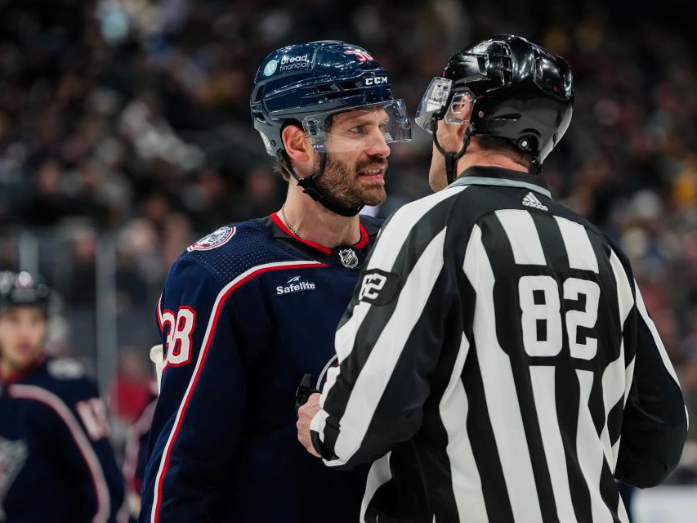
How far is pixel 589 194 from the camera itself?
22077 mm

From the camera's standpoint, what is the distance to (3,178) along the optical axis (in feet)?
61.5

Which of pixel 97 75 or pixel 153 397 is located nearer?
pixel 153 397

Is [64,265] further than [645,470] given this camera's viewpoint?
Yes

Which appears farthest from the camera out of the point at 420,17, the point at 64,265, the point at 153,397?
the point at 420,17

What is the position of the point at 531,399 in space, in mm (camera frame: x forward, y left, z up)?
(4422, -352, -264)

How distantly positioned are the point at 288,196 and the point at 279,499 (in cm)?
87

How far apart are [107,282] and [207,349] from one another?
994 cm

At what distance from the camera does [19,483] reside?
8766 millimetres

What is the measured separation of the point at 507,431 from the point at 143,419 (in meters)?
5.89

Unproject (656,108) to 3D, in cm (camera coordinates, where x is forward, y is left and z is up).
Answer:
(2769, -370, 184)

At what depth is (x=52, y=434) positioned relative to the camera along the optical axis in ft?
28.9

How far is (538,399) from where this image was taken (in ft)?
14.5

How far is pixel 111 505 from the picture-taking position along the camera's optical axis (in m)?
8.71

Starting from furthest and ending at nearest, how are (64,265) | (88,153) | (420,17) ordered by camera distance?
(420,17), (88,153), (64,265)

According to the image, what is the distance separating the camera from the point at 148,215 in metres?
18.1

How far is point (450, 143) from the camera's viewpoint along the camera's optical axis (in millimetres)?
4855

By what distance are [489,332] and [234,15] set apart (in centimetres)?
2187

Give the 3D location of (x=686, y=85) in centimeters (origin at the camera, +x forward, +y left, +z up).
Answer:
(2876, -423, 220)

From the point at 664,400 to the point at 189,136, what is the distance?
1810cm

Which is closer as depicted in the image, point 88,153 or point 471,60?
point 471,60

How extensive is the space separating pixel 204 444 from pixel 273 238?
67cm

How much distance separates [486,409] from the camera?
4414mm
